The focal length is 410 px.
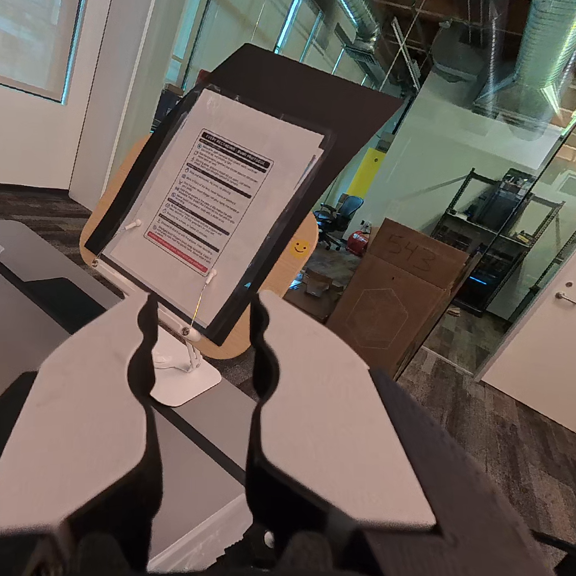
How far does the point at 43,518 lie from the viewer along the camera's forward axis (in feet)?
0.18

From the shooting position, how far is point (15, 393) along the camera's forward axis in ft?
0.25

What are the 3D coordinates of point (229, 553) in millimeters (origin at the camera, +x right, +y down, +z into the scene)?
(-58, 248, 360)

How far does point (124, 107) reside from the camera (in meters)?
3.21

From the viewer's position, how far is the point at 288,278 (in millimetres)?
539

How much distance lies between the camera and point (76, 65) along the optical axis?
3.11 meters

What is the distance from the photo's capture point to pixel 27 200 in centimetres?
300.1

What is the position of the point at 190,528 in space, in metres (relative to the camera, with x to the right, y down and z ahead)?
(-0.113, 0.272, 0.431)

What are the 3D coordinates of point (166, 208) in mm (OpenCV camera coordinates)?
(-187, -116, 593)

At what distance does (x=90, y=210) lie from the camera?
135.10 inches

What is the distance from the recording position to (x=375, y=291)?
2.89 m

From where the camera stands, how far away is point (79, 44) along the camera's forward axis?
10.089ft
